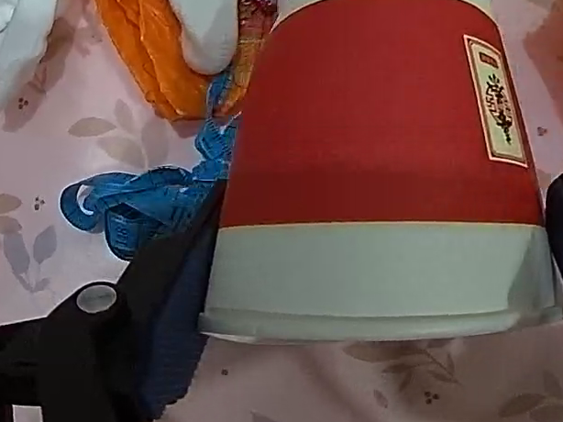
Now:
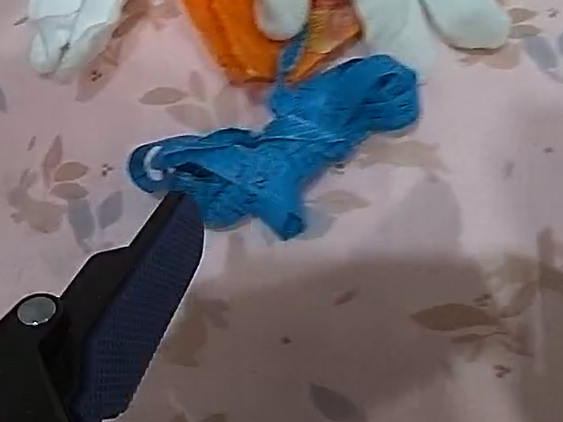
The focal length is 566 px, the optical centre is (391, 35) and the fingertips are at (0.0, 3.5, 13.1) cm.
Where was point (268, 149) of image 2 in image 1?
[198, 190]
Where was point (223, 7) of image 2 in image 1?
[149, 39]
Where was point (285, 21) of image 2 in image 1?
[212, 55]
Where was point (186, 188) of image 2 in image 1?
[119, 229]
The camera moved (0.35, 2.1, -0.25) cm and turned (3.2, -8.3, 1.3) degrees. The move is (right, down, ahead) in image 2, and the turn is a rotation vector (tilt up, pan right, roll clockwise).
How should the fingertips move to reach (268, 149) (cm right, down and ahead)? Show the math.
Same point in image 1: (198, 190)
Lens distortion: too large to triangulate
Estimated depth ~ 15.6 cm
Right of the camera = (x - centre x) * depth / focal length = (268 - 391) * 15.6 / 566 = -3.4 cm
Down from the camera = (y - centre y) * depth / focal length = (149 - 35) * 15.6 / 566 = 3.1 cm
Offset = (right, down, depth) - fingertips = (-3.4, 3.1, 15.6) - (0.0, 3.5, 13.1) = (-3.4, -0.4, 2.5) cm
If I closed now, would that point be between the fingertips? no
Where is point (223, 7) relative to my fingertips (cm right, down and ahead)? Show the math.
Same point in image 1: (149, 39)
Lens distortion: large, but it has little effect on this depth
Without the rotation = (149, 39) rotated by (-3.2, 8.3, -1.3) degrees = (241, 74)
Parallax in y = 74 - 7 = 67 px
Pixels from centre = 74 - 35 = 39 px
Depth = (focal length * move down - pixels from centre * move ahead) / parallax = (566 * 2.1 - 39 * (-0.25)) / 67 = (1188.6 - (-9.75)) / 67 = 1198.35 / 67 = 17.9 cm
Right of the camera ~ -5.5 cm
Down from the camera ~ -0.9 cm
Offset = (right, down, depth) - fingertips = (-5.5, -0.9, 17.9) - (0.0, 3.5, 13.1) = (-5.5, -4.4, 4.8) cm
If I closed now, would that point be between the fingertips? no
